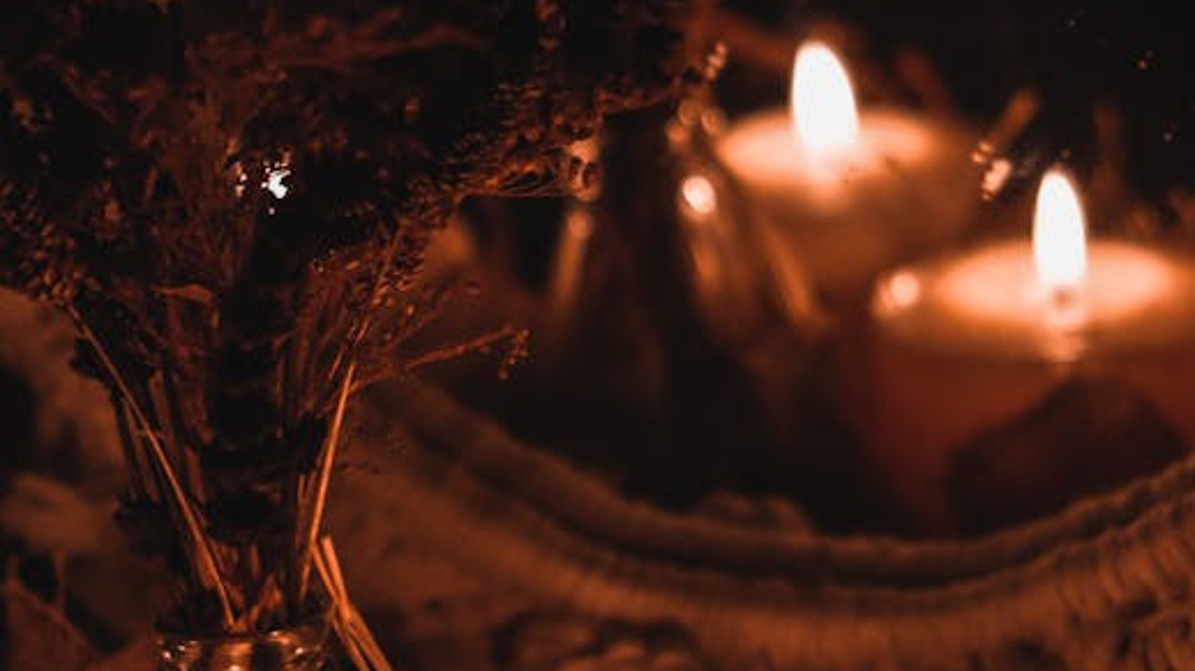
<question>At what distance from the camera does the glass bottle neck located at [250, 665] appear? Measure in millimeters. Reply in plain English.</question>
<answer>Estimated at 615 millimetres.</answer>
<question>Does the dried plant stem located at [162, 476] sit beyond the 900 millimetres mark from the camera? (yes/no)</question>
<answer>no</answer>
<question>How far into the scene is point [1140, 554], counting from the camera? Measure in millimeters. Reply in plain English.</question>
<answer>Looks like 669 millimetres.</answer>
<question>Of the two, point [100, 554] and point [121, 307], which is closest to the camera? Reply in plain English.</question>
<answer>Point [121, 307] is nearer.</answer>
